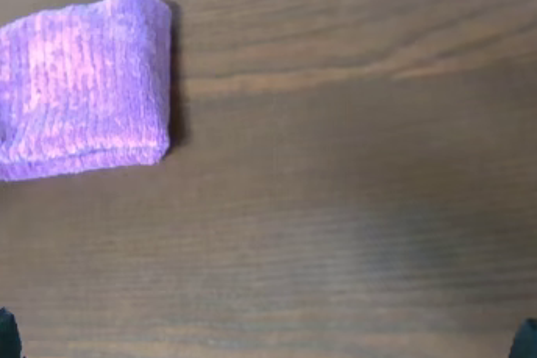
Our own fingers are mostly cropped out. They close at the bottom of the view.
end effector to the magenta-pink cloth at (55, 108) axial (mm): 251
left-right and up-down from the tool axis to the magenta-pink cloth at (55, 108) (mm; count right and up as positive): (-139, -32)
